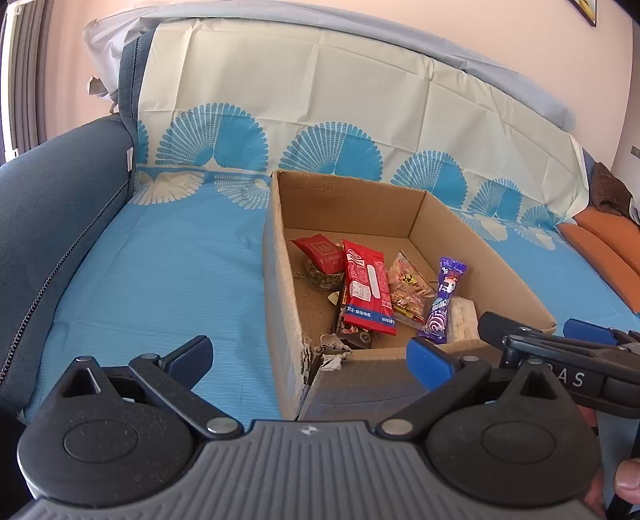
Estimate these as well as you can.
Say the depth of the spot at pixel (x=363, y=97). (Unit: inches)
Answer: ~25.5 inches
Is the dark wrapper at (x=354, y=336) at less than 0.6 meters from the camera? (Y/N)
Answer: Y
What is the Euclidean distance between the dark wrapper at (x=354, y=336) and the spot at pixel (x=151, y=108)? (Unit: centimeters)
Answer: ~64.9 centimeters
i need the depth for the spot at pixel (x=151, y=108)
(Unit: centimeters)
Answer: ~54.2 centimeters
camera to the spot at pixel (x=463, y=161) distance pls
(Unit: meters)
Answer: ~0.768 meters
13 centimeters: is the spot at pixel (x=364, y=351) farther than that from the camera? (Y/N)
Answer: Y
